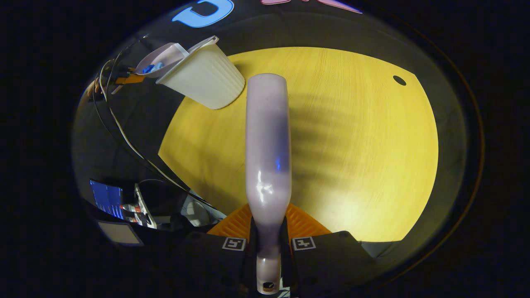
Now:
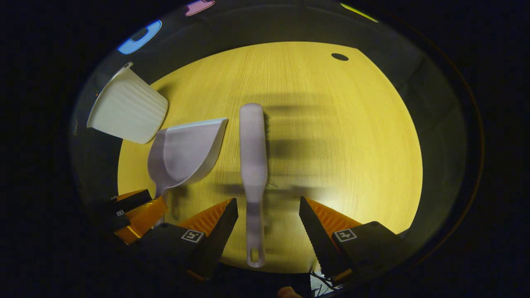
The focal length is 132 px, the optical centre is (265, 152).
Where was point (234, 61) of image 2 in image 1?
[311, 59]
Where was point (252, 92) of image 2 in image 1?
[328, 93]
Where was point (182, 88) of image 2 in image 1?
[259, 71]
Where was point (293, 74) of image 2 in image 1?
[361, 87]
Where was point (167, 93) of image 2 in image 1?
[242, 71]
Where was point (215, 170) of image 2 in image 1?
hidden
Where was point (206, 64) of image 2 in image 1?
[283, 55]
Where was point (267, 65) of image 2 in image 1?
[341, 72]
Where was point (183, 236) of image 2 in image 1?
on the gripper
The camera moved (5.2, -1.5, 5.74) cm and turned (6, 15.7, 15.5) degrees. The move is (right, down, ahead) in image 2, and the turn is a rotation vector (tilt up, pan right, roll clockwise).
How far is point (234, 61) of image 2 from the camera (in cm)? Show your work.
In image 1: (311, 59)
Lens distortion: too large to triangulate
Depth by eye ≈ 26.2 cm
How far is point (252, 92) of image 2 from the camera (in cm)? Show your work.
In image 1: (328, 93)
Lens distortion: too large to triangulate
Depth by eye ≈ 22.7 cm
